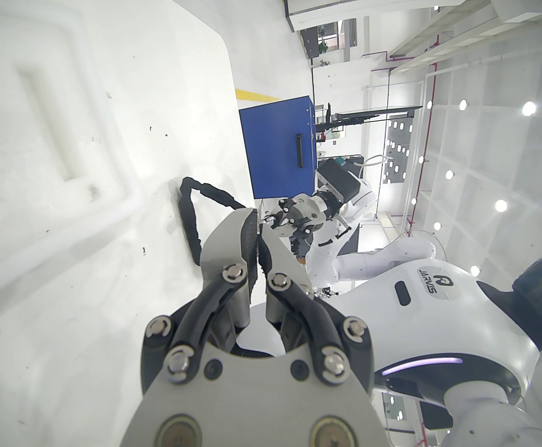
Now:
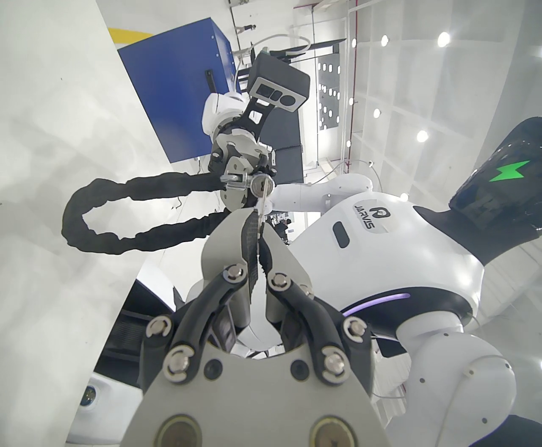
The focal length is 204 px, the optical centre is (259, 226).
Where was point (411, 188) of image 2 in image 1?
[485, 261]
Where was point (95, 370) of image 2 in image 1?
hidden
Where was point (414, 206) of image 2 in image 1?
[477, 281]
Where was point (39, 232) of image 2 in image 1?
[181, 240]
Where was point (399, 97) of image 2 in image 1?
[476, 161]
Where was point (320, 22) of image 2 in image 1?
[396, 84]
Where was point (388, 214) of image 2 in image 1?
[451, 283]
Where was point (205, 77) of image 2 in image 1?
[295, 139]
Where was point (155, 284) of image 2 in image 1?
hidden
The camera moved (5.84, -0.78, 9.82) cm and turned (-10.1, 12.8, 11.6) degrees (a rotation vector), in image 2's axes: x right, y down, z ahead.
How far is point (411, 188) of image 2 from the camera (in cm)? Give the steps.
Same point in image 1: (485, 261)
Lens distortion: too large to triangulate
Estimated depth ≈ 442.3 cm
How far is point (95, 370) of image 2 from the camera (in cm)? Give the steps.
Same point in image 1: hidden, so can't triangulate
Estimated depth ≈ 59.4 cm
